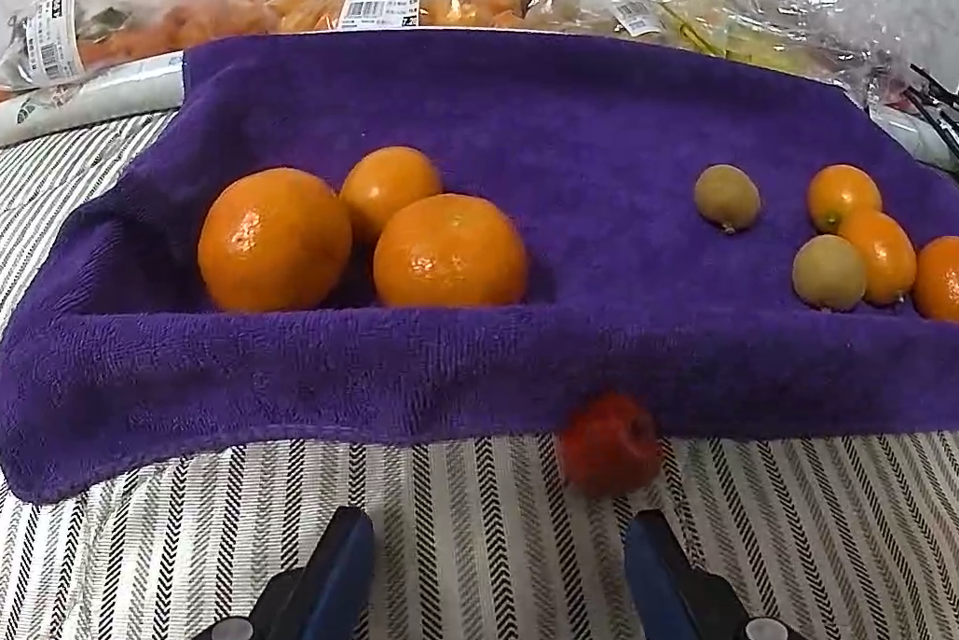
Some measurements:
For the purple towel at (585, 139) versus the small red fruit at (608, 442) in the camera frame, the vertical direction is up.
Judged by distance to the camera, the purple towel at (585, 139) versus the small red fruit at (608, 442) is farther.
